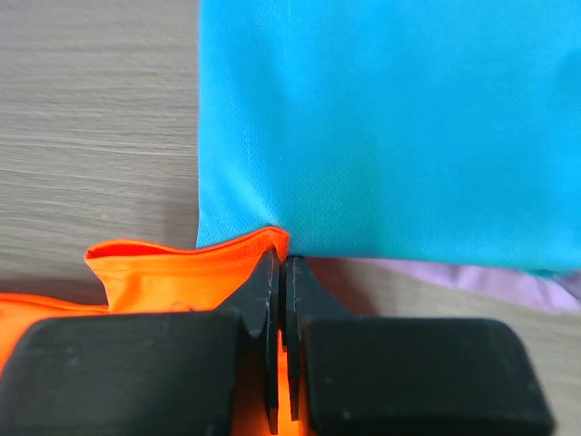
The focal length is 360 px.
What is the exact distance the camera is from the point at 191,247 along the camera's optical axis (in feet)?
0.897

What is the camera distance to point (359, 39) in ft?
0.628

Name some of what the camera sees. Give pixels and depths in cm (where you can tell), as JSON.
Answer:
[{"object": "lavender t-shirt", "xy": [508, 282], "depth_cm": 20.5}, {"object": "folded teal t-shirt", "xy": [390, 127]}]

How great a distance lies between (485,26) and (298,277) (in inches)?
6.81

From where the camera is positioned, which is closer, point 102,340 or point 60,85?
point 102,340

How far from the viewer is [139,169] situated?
27.7 cm

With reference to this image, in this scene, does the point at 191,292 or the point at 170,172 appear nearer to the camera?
the point at 191,292

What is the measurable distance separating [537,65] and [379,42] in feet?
0.268

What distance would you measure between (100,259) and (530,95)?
24.4cm

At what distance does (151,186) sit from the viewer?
276mm

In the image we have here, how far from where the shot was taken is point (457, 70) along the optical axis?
0.607 ft

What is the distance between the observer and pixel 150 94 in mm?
266

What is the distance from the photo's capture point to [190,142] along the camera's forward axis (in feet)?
0.864

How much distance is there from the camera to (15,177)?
1.008 ft

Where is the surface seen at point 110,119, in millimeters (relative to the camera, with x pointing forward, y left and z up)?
(277, 143, 77)

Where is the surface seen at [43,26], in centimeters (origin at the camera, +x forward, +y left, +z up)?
(28.1, 19.9, 15.2)

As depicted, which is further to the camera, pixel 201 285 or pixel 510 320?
pixel 510 320

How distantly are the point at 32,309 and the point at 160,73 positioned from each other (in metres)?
0.213
